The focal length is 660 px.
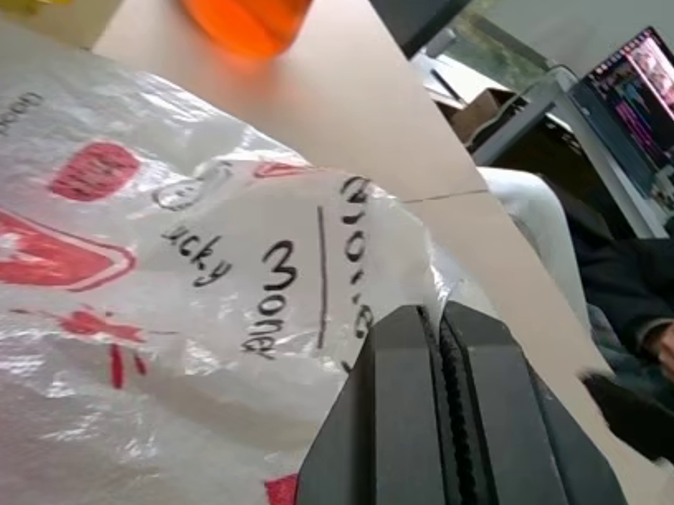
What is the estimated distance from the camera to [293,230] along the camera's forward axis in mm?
144

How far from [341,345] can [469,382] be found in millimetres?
52

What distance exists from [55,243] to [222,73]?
0.250 meters

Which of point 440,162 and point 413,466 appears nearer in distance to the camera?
point 413,466

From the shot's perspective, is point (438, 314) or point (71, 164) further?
point (71, 164)

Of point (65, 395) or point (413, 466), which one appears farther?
point (65, 395)

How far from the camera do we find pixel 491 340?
81 millimetres

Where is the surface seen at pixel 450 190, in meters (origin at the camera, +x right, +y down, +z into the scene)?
(0.096, -0.052, 0.555)

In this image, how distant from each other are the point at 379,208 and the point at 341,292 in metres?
0.018

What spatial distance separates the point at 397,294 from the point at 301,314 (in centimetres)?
2.9

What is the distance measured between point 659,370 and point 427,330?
895 mm

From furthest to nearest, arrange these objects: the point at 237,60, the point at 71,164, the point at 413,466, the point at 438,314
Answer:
the point at 237,60
the point at 71,164
the point at 438,314
the point at 413,466

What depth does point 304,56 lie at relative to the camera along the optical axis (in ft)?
1.702

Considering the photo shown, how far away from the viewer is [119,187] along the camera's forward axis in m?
0.229

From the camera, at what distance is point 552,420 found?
69 mm

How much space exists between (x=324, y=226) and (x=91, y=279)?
81 mm

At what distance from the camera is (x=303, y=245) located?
0.461ft

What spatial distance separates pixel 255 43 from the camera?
0.442 m

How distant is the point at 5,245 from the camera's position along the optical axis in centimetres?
18.6

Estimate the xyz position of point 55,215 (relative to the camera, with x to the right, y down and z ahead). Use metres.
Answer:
(-0.088, -0.012, 0.209)

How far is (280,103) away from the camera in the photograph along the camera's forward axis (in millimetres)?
448

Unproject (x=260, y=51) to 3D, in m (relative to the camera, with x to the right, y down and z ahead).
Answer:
(-0.052, -0.135, 0.450)

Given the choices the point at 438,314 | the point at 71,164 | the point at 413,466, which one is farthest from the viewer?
the point at 71,164
